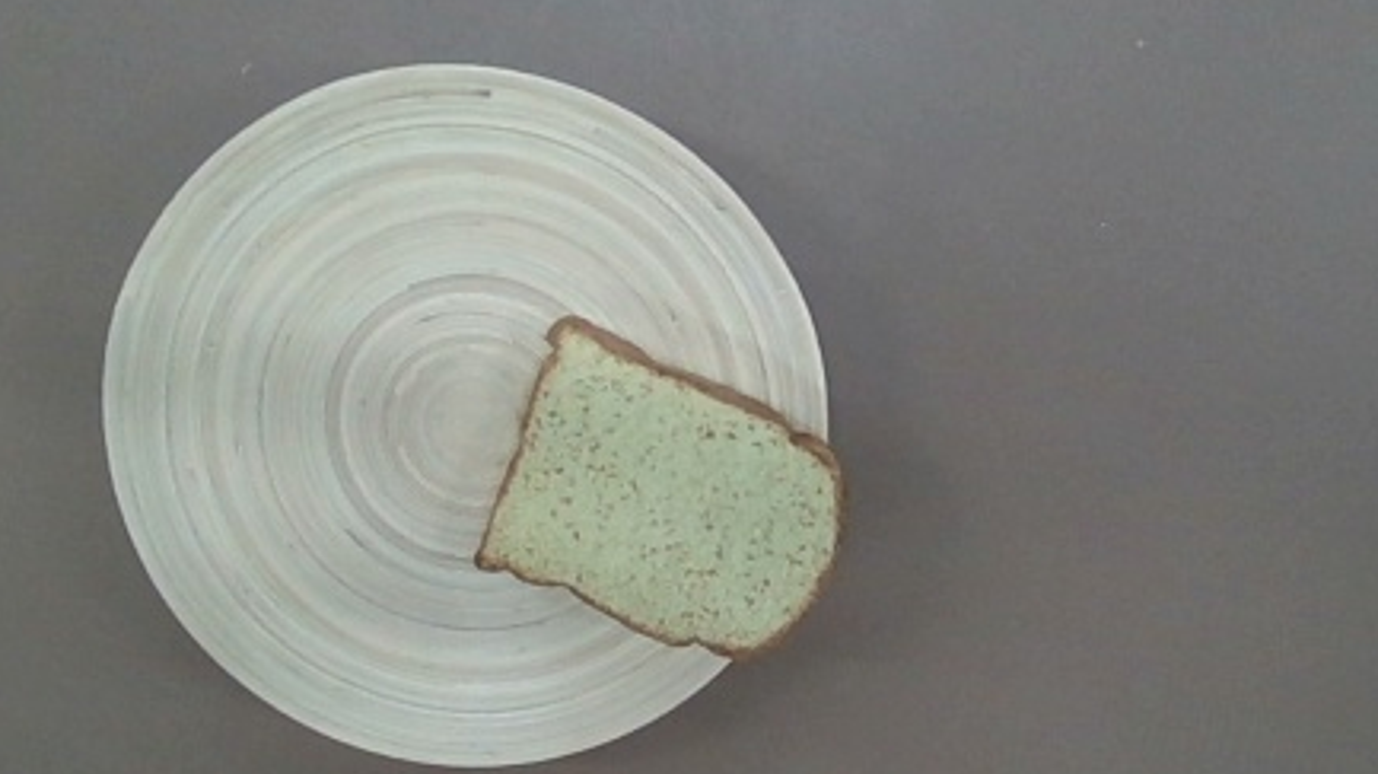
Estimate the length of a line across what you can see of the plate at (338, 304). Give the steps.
Real span ≈ 29.6 cm
Edges: (312, 728), (590, 95)
Span in pixels = √((590 − 312)² + (728 − 95)²) = 691 px
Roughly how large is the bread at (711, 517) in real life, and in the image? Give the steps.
Real span ≈ 14.0 cm
Edges: (520, 439), (829, 566)
Span in pixels = √((829 − 520)² + (566 − 439)²) = 334 px
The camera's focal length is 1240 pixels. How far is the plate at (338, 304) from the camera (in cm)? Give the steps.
Distance from the camera = focal length × real span ÷ span in pixels = 1240 × 29.6 ÷ 691 = 53.1 cm
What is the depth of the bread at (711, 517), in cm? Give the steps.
Distance from the camera = focal length × real span ÷ span in pixels = 1240 × 14.0 ÷ 334 = 52.0 cm
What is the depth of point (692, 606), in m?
0.52
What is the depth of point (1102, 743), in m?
0.60
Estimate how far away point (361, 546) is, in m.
0.55
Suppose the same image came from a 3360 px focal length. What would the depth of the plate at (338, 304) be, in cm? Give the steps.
Distance from the camera = focal length × real span ÷ span in pixels = 3360 × 29.6 ÷ 691 = 143.9 cm
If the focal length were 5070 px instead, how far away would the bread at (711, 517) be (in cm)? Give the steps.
Distance from the camera = focal length × real span ÷ span in pixels = 5070 × 14.0 ÷ 334 = 212.5 cm
